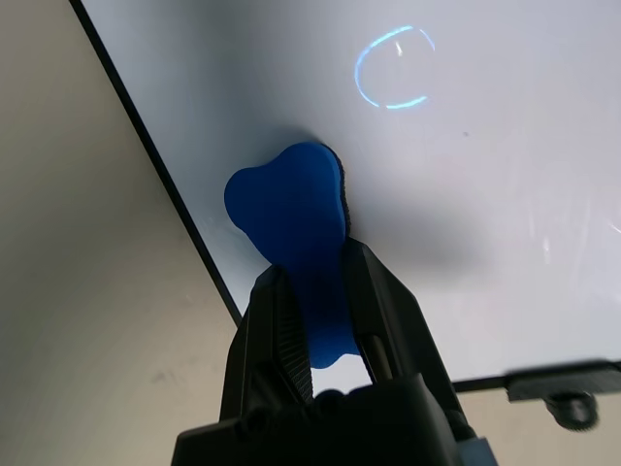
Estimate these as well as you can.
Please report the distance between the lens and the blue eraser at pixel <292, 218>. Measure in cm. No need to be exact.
The depth of the blue eraser at pixel <292, 218> is 12 cm.
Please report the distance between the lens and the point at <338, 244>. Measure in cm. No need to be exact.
The depth of the point at <338, 244> is 12 cm.
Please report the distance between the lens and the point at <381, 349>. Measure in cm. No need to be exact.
The depth of the point at <381, 349> is 8 cm.
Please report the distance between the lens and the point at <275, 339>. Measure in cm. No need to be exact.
The depth of the point at <275, 339> is 10 cm.
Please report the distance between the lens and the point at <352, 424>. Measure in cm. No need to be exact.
The depth of the point at <352, 424> is 6 cm.
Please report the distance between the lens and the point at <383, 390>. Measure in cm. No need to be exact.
The depth of the point at <383, 390> is 6 cm.
